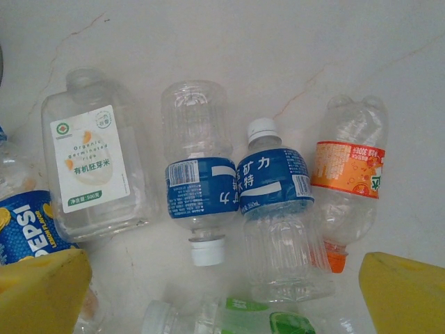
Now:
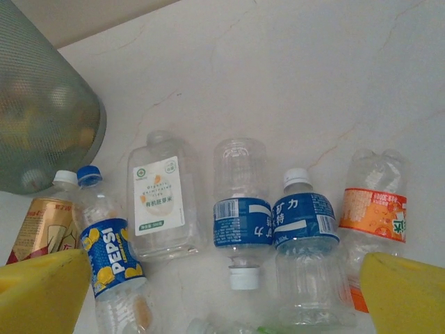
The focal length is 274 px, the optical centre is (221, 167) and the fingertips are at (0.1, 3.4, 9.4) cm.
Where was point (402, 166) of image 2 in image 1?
[384, 115]
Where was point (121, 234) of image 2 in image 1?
[43, 211]
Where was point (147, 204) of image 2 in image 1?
[75, 170]
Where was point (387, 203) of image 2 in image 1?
[367, 158]
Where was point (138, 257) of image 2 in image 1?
[71, 239]
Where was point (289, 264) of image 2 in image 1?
[262, 233]
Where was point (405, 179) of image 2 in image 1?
[386, 130]
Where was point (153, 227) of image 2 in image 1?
[87, 201]
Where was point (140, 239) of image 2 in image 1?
[72, 216]
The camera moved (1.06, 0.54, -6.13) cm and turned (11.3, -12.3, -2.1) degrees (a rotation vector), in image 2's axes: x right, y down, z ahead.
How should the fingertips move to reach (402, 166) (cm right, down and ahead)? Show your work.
Match in image 1: (384, 115)
Lens distortion: small
Corrected for the turn = (384, 115) rotated by (-11.3, 12.3, 2.1) degrees = (474, 174)
Parallax in x = 474 - 402 = 72 px
Pixels from centre = 474 - 221 = 253 px
Depth = (focal length · move right - pixels from centre · move ahead) / parallax = (274 · 1.06 - 253 · (-6.13)) / 72 = (290.44 - (-1550.89)) / 72 = 1841.33 / 72 = 25.6 cm
Right of the camera ≈ 17.2 cm
Down from the camera ≈ -0.1 cm
From the fingertips = (right, down, depth) - fingertips = (17.2, -0.1, 25.6) - (0.1, 3.4, 9.4) = (17.1, -3.5, 16.2) cm
Between the fingers? no
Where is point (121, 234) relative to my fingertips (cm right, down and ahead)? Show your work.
Match in image 1: (43, 211)
Lens distortion: small
Corrected for the turn = (43, 211) rotated by (-11.3, 12.3, 2.1) degrees = (109, 256)
Parallax in y = 256 - 234 = 22 px
Pixels from centre = 256 - 167 = 89 px
Depth = (focal length · move down - pixels from centre · move ahead) / parallax = (274 · 0.54 - 89 · (-6.13)) / 22 = (147.96 - (-545.57)) / 22 = 693.53 / 22 = 31.5 cm
Right of the camera = (x - centre x) · depth / focal length = (121 - 221) · 31.5 / 274 = -11.5 cm
Down from the camera = (y - centre y) · depth / focal length = (234 - 167) · 31.5 / 274 = 7.7 cm
From the fingertips = (right, down, depth) - fingertips = (-11.5, 7.7, 31.5) - (0.1, 3.4, 9.4) = (-11.6, 4.3, 22.1) cm
Between the fingers? no
